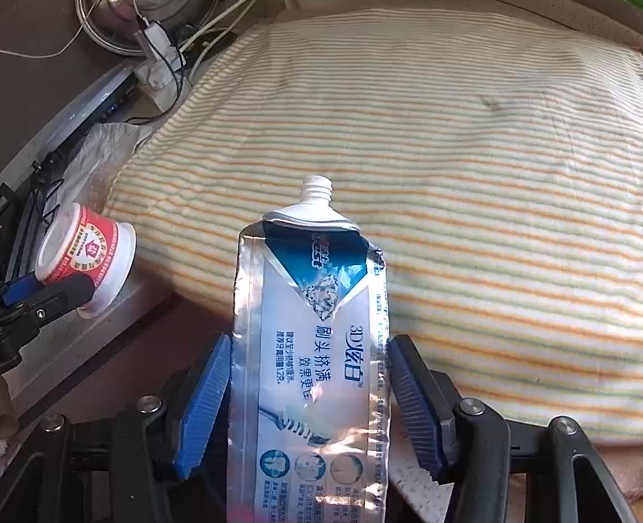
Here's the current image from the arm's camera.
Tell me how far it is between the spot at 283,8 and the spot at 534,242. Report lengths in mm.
529 mm
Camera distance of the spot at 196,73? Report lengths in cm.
44.3 cm
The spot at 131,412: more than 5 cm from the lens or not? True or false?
true
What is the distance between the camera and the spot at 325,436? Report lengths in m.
0.096 m
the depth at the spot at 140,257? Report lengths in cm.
24.8 cm
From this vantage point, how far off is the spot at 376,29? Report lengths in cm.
35.1 cm
